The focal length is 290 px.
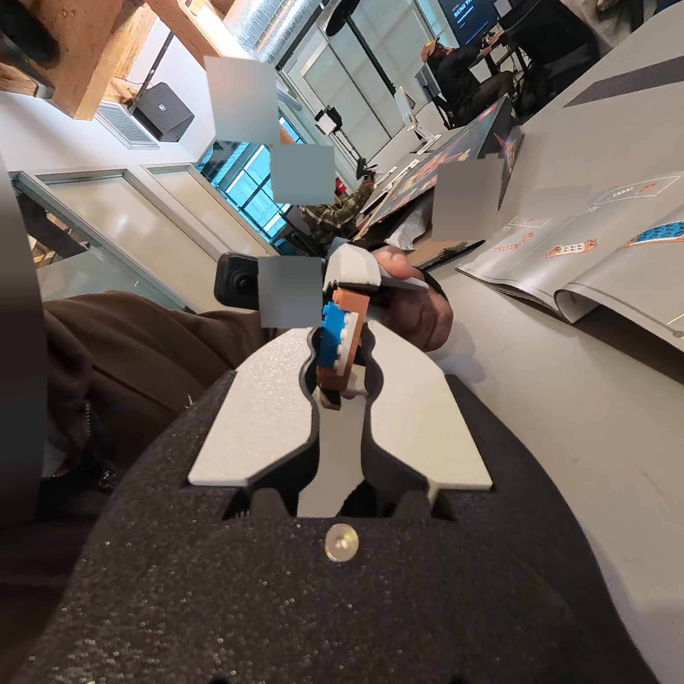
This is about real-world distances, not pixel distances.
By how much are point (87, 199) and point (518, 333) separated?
3.29m

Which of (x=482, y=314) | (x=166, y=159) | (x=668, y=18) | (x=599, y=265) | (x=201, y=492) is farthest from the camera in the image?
(x=166, y=159)

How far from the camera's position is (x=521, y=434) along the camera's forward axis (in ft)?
0.59

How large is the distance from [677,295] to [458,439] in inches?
5.90

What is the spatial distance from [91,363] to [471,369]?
361 millimetres

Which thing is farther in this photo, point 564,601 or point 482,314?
point 482,314

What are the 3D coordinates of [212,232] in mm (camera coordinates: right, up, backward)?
(-1455, 1231, -3225)

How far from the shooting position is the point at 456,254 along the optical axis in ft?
1.29

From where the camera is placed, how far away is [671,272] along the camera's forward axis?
5.57 inches

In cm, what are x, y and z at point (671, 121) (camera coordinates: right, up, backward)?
(31.5, 21.1, -27.5)

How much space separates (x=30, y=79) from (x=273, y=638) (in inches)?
154.23

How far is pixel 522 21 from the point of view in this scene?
151.9 centimetres

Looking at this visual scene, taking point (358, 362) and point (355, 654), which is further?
point (358, 362)

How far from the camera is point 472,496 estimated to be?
0.06 meters

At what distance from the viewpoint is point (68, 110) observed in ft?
8.17

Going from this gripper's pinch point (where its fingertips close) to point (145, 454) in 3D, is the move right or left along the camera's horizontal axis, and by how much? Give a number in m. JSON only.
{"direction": "left", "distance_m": 0.046}

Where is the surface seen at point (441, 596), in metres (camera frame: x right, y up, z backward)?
(0.015, -0.039, -0.044)

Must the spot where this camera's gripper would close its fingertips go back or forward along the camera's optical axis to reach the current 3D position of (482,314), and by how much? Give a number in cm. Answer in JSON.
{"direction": "forward", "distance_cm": 13.3}

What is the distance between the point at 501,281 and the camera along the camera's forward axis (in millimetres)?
273

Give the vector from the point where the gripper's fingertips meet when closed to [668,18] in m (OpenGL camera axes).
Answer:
(0.488, 0.476, -0.285)

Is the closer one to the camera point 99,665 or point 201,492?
point 99,665

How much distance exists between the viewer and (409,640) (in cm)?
4.0

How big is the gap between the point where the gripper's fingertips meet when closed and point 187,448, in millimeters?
91

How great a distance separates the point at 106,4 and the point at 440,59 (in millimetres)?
3068

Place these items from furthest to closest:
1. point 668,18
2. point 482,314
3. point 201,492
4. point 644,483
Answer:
point 668,18 > point 482,314 > point 644,483 > point 201,492

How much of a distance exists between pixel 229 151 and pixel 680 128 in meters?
5.46

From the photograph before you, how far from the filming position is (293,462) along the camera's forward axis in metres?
0.07
